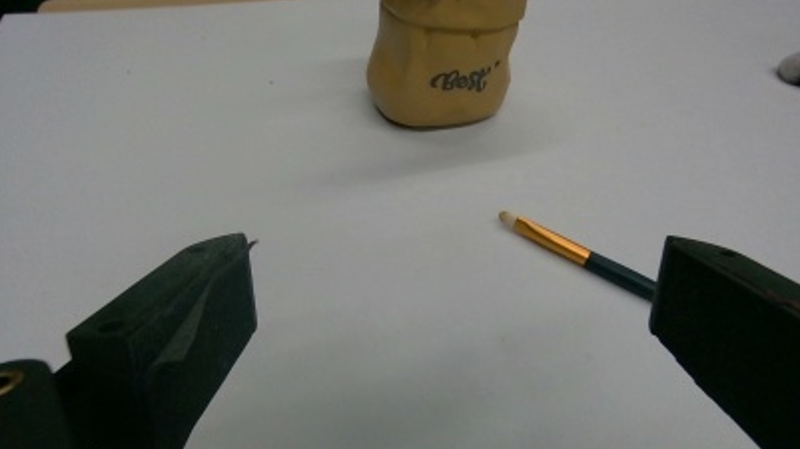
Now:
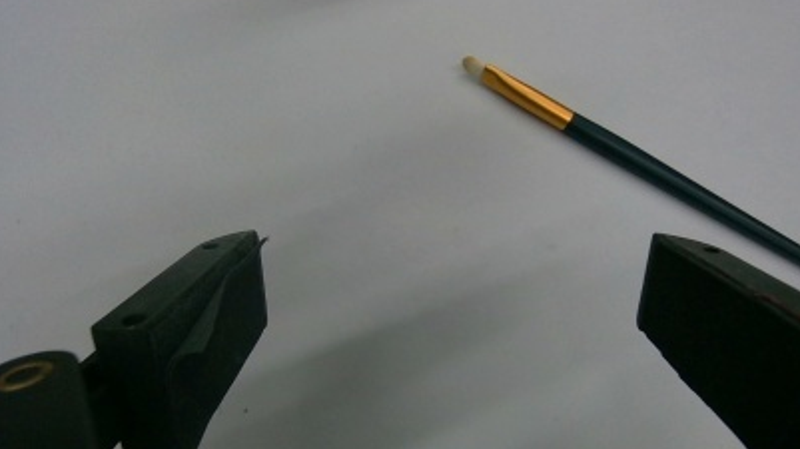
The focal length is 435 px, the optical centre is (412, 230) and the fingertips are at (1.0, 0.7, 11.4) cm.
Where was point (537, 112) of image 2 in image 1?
[561, 251]
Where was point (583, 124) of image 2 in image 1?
[600, 260]
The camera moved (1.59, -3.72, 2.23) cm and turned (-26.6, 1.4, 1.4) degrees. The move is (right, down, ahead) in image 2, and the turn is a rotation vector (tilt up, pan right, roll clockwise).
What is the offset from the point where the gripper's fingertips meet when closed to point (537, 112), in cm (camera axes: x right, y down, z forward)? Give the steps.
Match in image 1: (561, 251)
Lens distortion: small
With the camera's turn undone = (561, 251) rotated by (26.6, -1.4, -1.4) degrees = (560, 35)
Shift in y = 35 - 112 = -77 px
Pixels from centre = 35 - 230 = -195 px
Depth = (focal length · move down - pixels from centre · move ahead) / shift = (435 · (-3.72) - (-195) · 2.23) / (-77) = (-1618.2 - (-434.85)) / (-77) = -1183.35 / (-77) = 15.4 cm
Right of the camera = (x - centre x) · depth / focal length = (537 - 412) · 15.4 / 435 = 4.4 cm
Down from the camera = (y - centre y) · depth / focal length = (112 - 230) · 15.4 / 435 = -4.2 cm
From the fingertips = (right, down, depth) - fingertips = (4.4, -4.2, 15.4) - (1.0, 0.7, 11.4) = (3.4, -4.9, 4.0) cm
Between the fingers? no
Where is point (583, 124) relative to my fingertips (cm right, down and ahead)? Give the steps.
Match in image 1: (600, 260)
Lens distortion: small
With the camera's turn undone = (600, 260) rotated by (26.6, -1.4, -1.4) degrees = (600, 44)
Shift in y = 44 - 124 = -80 px
Pixels from centre = 44 - 230 = -186 px
Depth = (focal length · move down - pixels from centre · move ahead) / shift = (435 · (-3.72) - (-186) · 2.23) / (-80) = (-1618.2 - (-414.78)) / (-80) = -1203.42 / (-80) = 15.0 cm
Right of the camera = (x - centre x) · depth / focal length = (583 - 412) · 15.0 / 435 = 5.9 cm
Down from the camera = (y - centre y) · depth / focal length = (124 - 230) · 15.0 / 435 = -3.7 cm
From the fingertips = (right, down, depth) - fingertips = (5.9, -3.7, 15.0) - (1.0, 0.7, 11.4) = (4.9, -4.4, 3.6) cm
Between the fingers? no
